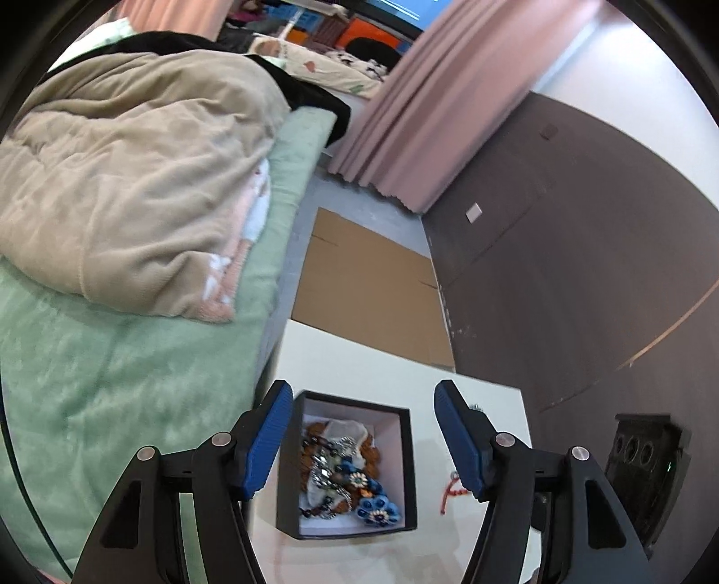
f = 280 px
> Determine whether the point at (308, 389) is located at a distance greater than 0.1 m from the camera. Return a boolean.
true
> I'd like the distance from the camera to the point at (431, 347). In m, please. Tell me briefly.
It's 1.089 m away.
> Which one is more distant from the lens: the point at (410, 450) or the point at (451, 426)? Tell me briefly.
It's the point at (410, 450).
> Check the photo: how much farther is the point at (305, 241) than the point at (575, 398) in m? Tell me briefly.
About 0.491 m.
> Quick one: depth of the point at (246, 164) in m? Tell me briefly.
0.360 m.
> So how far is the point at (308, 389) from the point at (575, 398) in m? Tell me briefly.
Looks like 0.758 m.
